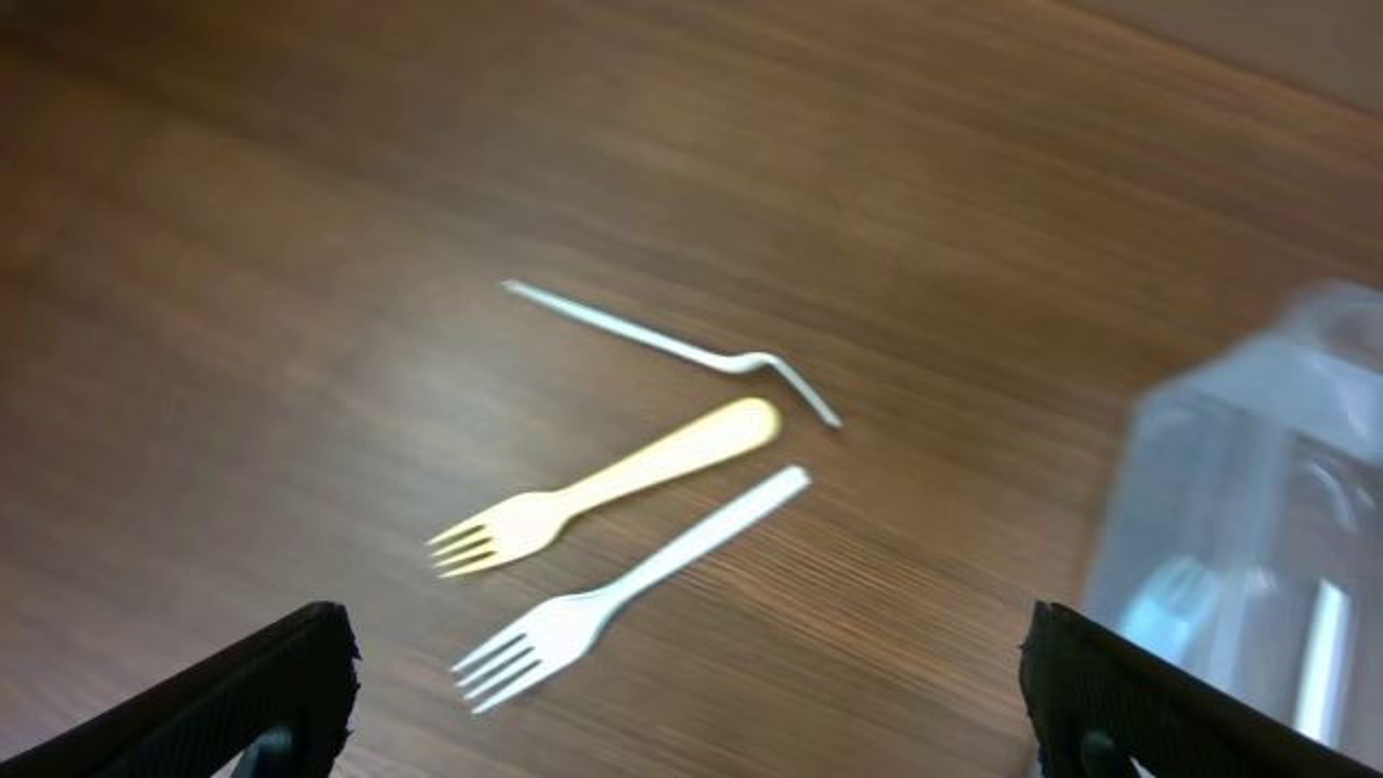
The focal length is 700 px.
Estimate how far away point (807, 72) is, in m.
0.38
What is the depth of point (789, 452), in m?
0.32
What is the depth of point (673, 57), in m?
0.38
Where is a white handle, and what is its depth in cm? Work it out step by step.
Position in the image: (761, 500)
Endpoints: (613, 595), (806, 471)
Span in pixels = √((806 − 613)² + (595 − 471)²) = 229 px
Actual span ≈ 10.2 cm
Depth = focal length × actual span ÷ span in pixels = 700 × 10.2 ÷ 229 = 31.2 cm
